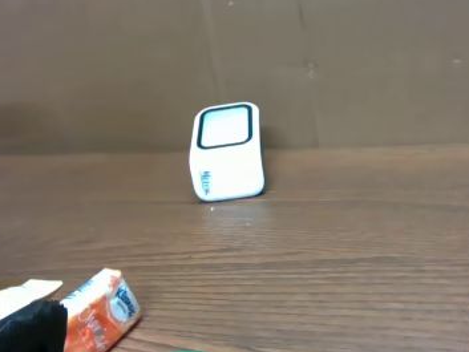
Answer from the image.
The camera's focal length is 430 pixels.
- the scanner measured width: 9.1 centimetres
